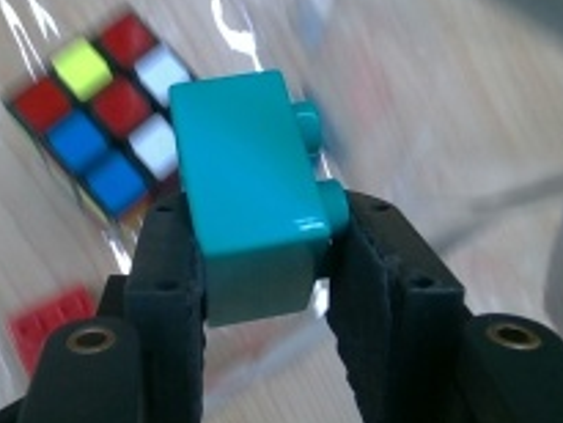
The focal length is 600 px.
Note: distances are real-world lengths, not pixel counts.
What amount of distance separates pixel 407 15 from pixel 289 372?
0.581 ft

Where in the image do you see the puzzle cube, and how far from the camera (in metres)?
(105, 116), 0.191 metres

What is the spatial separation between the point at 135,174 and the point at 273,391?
0.111m

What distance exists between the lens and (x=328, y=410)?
25.1 centimetres

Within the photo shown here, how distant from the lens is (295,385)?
0.249 m

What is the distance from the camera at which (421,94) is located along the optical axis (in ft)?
0.948

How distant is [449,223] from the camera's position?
0.280 meters

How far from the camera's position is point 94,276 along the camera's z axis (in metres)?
0.236

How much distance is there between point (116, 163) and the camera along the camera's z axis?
18.9cm

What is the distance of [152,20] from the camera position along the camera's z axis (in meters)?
0.261

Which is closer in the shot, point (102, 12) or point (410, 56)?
point (102, 12)

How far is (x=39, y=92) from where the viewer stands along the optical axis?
187 millimetres

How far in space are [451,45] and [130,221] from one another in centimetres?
18.3

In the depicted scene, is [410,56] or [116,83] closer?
[116,83]

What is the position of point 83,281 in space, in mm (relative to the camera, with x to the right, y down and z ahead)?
(-80, 28, 235)

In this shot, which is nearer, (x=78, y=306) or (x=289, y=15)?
(x=78, y=306)

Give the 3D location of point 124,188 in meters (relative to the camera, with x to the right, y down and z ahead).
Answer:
(-0.051, -0.008, 0.189)

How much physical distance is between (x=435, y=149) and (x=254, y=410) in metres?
0.143

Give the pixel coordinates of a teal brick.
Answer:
(251, 196)
